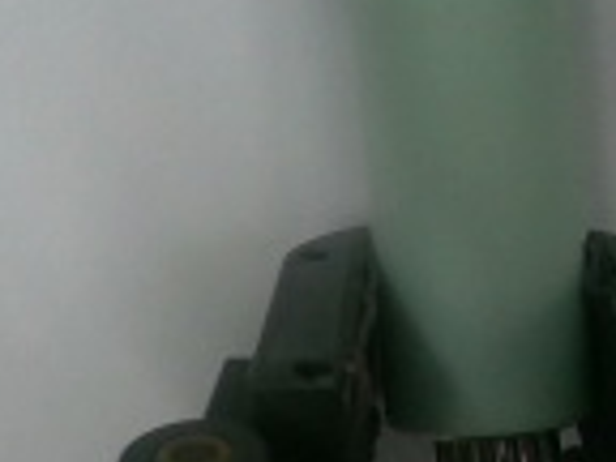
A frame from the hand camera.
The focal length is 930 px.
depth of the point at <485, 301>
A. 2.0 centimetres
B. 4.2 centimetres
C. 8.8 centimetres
C.
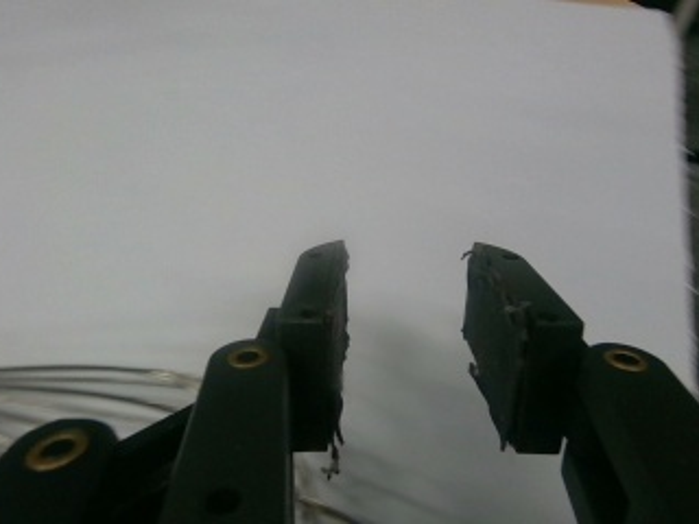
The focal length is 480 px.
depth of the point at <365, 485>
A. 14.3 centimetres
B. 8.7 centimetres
A.
